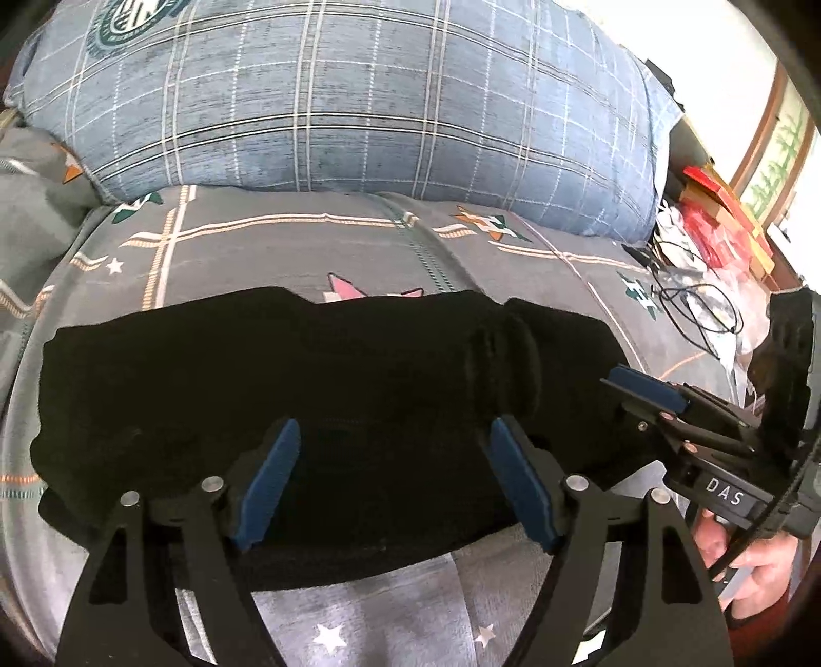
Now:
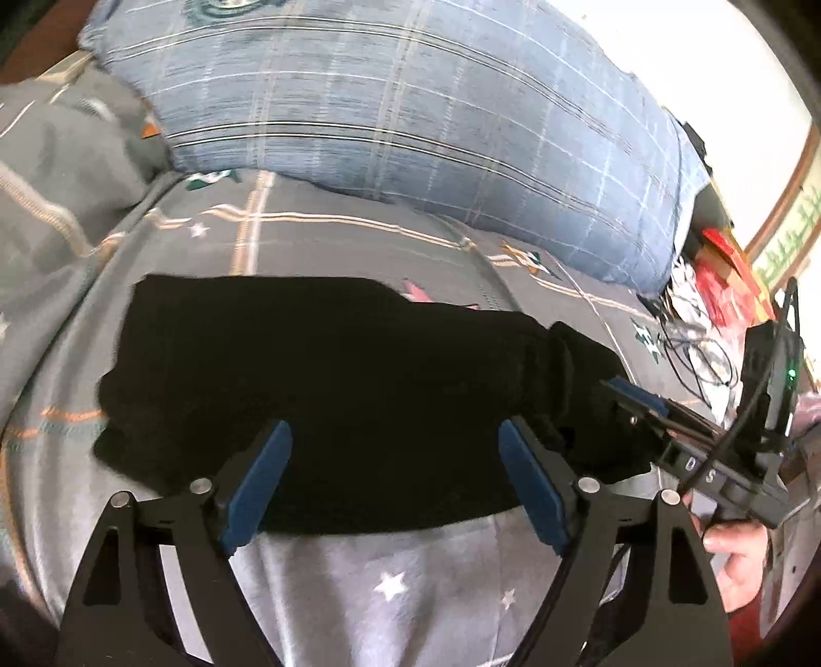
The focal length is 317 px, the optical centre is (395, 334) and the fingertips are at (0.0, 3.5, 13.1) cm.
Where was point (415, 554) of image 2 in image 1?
[351, 607]
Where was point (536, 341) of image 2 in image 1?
[490, 323]
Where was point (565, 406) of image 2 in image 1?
[533, 405]
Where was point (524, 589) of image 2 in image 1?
[503, 624]
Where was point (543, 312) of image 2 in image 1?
[508, 283]
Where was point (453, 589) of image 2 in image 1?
[409, 636]
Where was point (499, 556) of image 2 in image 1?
[463, 595]
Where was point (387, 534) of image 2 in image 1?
[317, 585]
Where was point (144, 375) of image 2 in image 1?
[71, 430]
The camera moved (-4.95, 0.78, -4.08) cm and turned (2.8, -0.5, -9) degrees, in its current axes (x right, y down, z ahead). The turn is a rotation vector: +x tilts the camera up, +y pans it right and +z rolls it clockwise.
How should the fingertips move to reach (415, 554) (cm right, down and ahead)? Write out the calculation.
Match in image 1: (351, 607)
Lens distortion: too large to triangulate
Depth by eye: about 14.3 cm
Right of the camera: about 1.1 cm
Down from the camera: about 12.1 cm
From the fingertips = (right, down, depth) - fingertips = (1.1, 12.1, 14.3) - (0.0, 3.5, 13.1) = (1.1, 8.6, 1.2) cm
Between the fingers? no
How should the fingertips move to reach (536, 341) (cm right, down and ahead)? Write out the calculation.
Match in image 1: (490, 323)
Lens distortion: too large to triangulate
Depth by eye: about 21.6 cm
Right of the camera: about 10.4 cm
Down from the camera: about 0.5 cm
From the fingertips = (right, down, depth) - fingertips = (10.4, 0.5, 21.6) - (0.0, 3.5, 13.1) = (10.4, -3.0, 8.5) cm
Between the fingers? no
